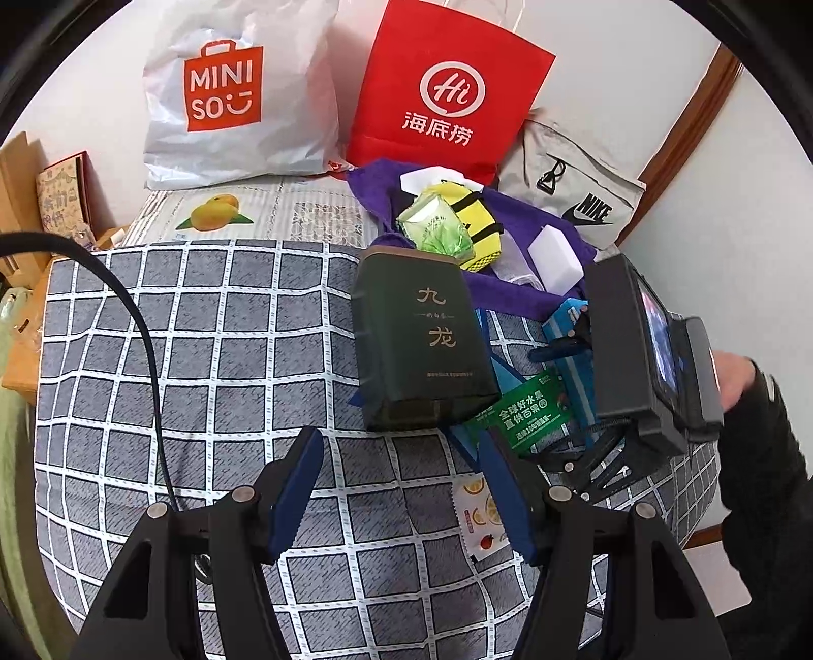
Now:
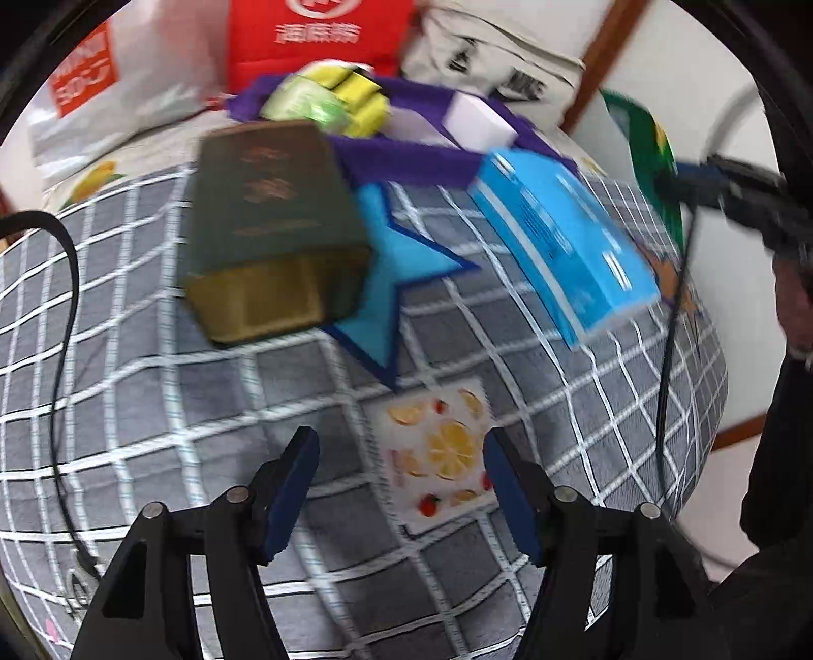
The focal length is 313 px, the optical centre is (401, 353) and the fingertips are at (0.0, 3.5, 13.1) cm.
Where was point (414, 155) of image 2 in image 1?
[512, 294]
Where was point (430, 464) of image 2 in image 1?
[487, 516]
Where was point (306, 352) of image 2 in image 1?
[428, 443]
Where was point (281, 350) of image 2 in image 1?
[409, 438]
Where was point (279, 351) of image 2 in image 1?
[408, 439]
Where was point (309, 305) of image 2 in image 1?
[434, 412]
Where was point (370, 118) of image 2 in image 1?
[485, 250]
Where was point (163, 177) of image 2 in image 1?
[309, 253]
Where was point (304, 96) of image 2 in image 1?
[438, 218]
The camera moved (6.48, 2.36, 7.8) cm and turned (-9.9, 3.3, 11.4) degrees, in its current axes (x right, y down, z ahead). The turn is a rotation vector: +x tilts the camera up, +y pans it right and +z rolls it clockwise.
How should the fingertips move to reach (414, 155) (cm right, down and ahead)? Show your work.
Same point in image 1: (512, 294)
Lens distortion: too large to triangulate
Estimated depth: about 20.1 cm
Right of the camera: about 1.0 cm
Down from the camera: about -14.9 cm
From the fingertips = (right, down, depth) - fingertips = (1.0, -14.9, 20.1) - (0.0, 3.5, 13.1) = (1.0, -18.4, 7.0) cm
Would the fingertips close on that exact spot? no
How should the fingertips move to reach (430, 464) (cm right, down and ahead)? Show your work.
Same point in image 1: (487, 516)
Lens distortion: too large to triangulate
Estimated depth: about 14.2 cm
Right of the camera: about 1.4 cm
Down from the camera: about 5.3 cm
From the fingertips = (right, down, depth) - fingertips = (1.4, 5.3, 14.2) - (0.0, 3.5, 13.1) = (1.4, 1.8, 1.1) cm
Would the fingertips close on that exact spot? no
